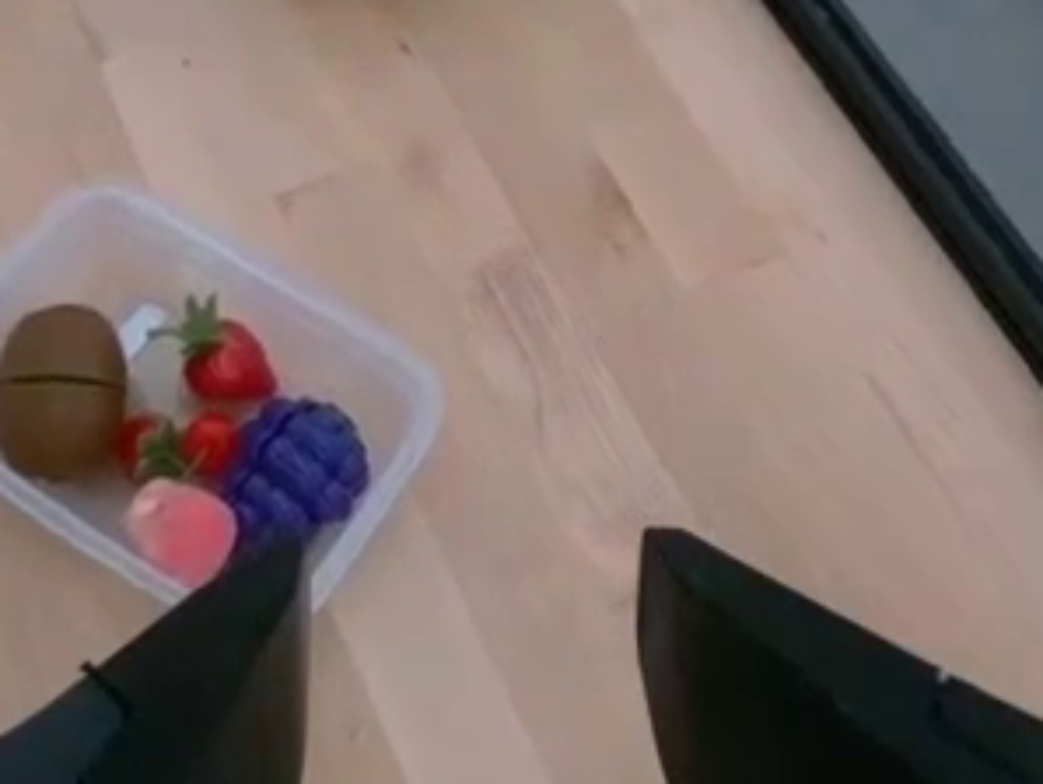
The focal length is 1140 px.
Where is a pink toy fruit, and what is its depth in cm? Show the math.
Pixel: (176, 526)
Endpoints: (155, 565), (206, 489)
Size in pixels = sqrt((206 - 155)^2 + (565 - 489)^2) = 92 px
True size: about 3.0 cm
Distance from the camera = focal length * true size / size in pixels = 1140 * 3.0 / 92 = 37.2 cm
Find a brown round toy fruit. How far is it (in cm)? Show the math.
Pixel: (61, 386)
Endpoints: (59, 306), (59, 481)
Size in pixels = 481 - 306 = 175 px
True size: about 6.4 cm
Distance from the camera = focal length * true size / size in pixels = 1140 * 6.4 / 175 = 41.7 cm
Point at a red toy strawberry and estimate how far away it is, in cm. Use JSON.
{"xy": [225, 358], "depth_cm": 43.0}
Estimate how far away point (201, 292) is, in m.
0.456
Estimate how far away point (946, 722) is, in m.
0.066
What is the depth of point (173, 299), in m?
0.469
